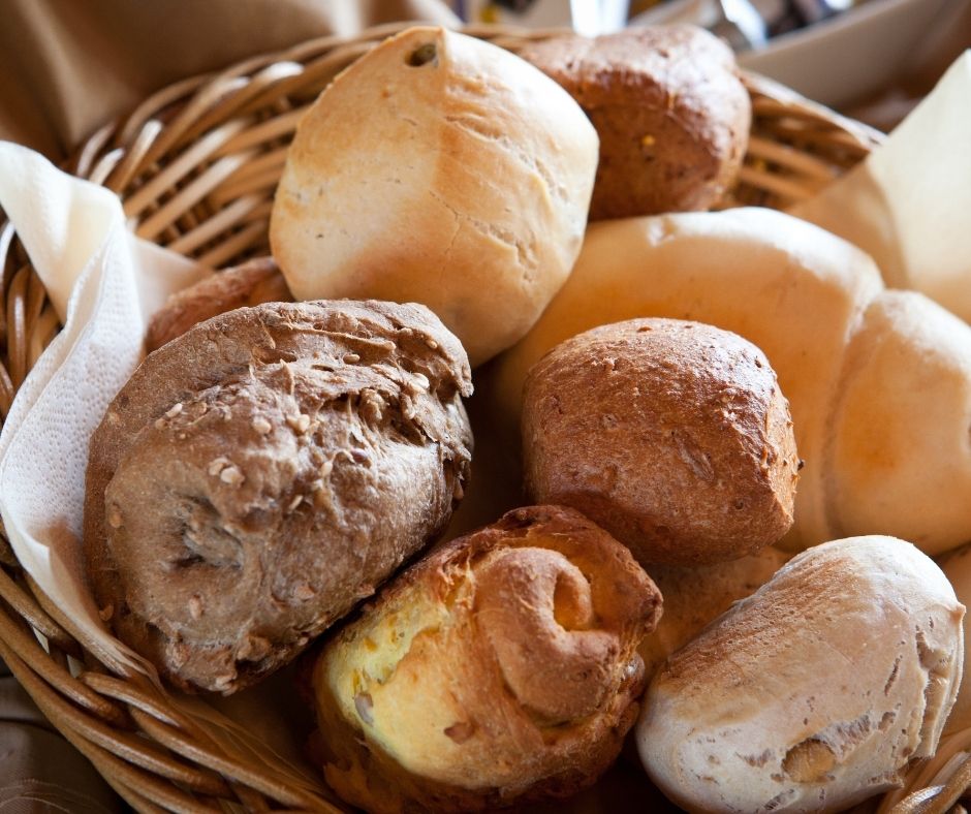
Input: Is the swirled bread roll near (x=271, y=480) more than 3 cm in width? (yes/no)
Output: Yes
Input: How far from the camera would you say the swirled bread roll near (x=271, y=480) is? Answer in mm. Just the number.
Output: 262
